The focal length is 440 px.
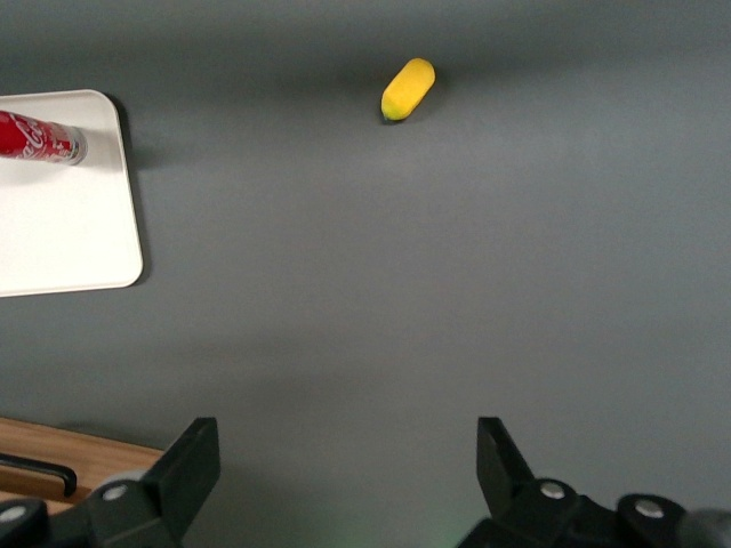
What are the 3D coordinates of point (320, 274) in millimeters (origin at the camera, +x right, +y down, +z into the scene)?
(-72, 0, 631)

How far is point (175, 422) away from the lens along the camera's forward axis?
666 millimetres

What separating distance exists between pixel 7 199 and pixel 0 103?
12.7cm

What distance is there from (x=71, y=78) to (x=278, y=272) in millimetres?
375

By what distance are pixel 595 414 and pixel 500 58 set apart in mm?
543

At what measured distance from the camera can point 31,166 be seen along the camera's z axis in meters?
0.599

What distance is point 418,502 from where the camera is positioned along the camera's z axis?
69.5 centimetres

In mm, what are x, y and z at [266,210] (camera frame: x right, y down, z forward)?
(-146, -89, 614)

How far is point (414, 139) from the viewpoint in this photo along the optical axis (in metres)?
0.601

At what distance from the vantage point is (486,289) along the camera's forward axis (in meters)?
0.638

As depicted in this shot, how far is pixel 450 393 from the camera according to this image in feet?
2.180

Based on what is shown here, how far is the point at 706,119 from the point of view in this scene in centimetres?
60.3

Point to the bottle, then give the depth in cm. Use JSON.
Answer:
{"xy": [40, 139], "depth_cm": 50.9}

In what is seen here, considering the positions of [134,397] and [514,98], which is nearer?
[514,98]

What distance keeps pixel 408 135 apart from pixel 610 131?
0.280 m

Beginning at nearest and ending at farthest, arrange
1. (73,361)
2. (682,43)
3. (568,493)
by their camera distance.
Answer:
1. (568,493)
2. (682,43)
3. (73,361)

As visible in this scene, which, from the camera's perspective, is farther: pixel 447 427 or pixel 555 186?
pixel 447 427

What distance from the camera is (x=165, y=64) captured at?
580 mm
